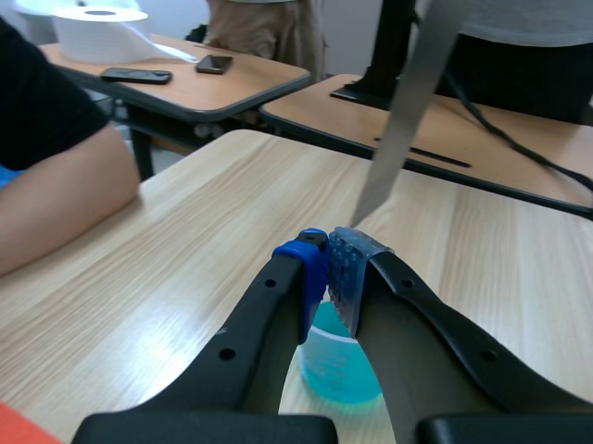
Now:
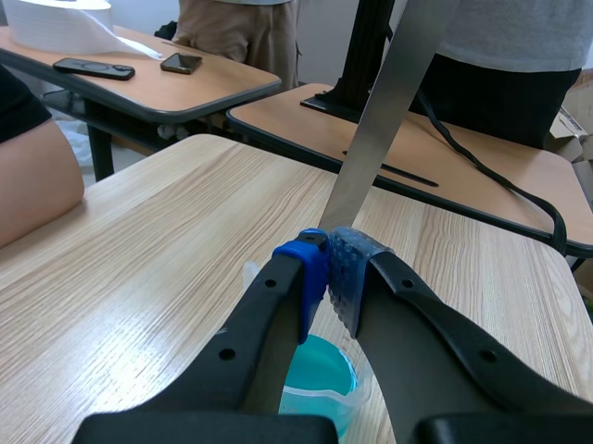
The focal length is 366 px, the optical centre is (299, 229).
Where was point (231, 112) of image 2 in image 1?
[263, 107]
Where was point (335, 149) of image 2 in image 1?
[367, 136]
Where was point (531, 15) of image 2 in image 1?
out of view
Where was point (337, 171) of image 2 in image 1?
[370, 157]
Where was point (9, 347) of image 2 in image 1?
[94, 318]
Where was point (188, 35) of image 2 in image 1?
[218, 37]
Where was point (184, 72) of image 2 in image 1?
[217, 72]
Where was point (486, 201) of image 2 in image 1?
[522, 179]
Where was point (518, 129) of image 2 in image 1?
[555, 106]
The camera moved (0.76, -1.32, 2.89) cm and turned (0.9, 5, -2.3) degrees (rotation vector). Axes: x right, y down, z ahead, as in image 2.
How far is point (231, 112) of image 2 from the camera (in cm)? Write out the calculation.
Same point in image 1: (263, 107)
Lens distortion: small
Without the rotation = (263, 107) rotated by (-0.9, -5, 2.3) degrees = (236, 110)
Parallax in x = 236 - 231 = 5 px, too small to triangulate
Depth: about 74.2 cm
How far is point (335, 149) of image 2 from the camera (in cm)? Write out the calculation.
Same point in image 1: (367, 136)
Lens distortion: small
Without the rotation = (367, 136) rotated by (-0.9, -5, 2.3) degrees = (338, 145)
Parallax in y = 145 - 149 = -4 px, too small to triangulate
Depth: about 67.7 cm
